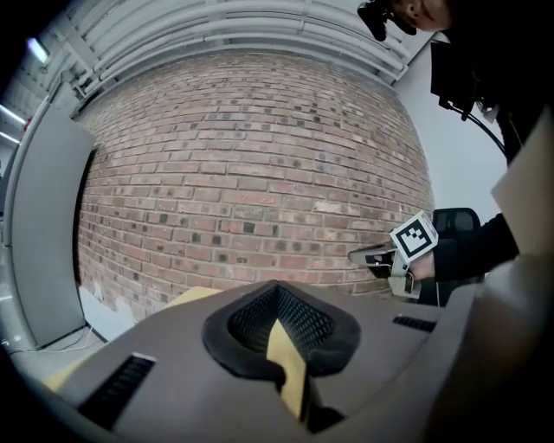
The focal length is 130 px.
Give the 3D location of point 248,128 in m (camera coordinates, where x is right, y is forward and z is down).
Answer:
(-0.125, 0.535, -0.430)

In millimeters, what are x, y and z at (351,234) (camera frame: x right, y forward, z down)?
(335, 532, 64)

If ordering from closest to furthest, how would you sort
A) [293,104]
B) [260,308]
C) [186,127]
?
[260,308] < [186,127] < [293,104]

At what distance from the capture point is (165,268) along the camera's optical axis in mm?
443

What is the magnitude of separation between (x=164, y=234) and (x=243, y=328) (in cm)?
59.6

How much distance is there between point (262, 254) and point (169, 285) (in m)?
0.438

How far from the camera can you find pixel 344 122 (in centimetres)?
59.6

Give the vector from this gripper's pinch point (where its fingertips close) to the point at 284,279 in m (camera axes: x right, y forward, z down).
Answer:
(0.026, 0.378, 0.180)

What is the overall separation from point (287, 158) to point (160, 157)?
620mm

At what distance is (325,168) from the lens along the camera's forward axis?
551mm

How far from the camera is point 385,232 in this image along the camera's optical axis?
0.554m

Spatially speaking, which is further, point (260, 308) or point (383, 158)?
point (383, 158)

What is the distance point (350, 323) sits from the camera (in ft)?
0.165

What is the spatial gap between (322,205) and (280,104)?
1.930 feet

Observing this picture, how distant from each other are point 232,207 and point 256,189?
0.394 ft

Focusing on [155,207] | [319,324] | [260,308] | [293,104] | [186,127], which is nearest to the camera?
[319,324]

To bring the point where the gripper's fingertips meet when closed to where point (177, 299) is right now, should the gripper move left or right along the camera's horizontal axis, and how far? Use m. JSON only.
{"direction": "left", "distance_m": 0.309}

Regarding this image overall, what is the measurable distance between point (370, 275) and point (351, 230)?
0.250 m

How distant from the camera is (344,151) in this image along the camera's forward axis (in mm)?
571

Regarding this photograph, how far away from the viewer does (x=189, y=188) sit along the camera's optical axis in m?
0.485

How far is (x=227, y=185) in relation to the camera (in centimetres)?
50.1

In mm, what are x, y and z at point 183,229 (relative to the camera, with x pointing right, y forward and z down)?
(-373, 469, 41)

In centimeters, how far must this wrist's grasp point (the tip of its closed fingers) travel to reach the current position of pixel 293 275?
42.2

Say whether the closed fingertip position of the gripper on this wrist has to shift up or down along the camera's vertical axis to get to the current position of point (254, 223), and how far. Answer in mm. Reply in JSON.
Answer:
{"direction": "up", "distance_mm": 38}

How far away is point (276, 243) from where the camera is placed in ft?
1.635

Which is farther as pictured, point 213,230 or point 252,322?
point 213,230

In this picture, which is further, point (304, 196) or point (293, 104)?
point (293, 104)
